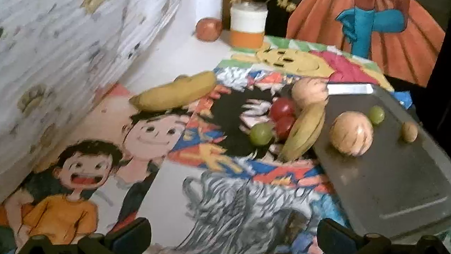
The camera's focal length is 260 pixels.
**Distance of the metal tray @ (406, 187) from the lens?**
About 25.5 cm

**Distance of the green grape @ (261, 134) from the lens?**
About 28.5 cm

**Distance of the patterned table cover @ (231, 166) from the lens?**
About 26.3 cm

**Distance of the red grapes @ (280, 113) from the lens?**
About 32.2 cm

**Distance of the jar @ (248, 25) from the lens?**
About 51.9 cm

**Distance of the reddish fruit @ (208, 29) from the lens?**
About 56.2 cm

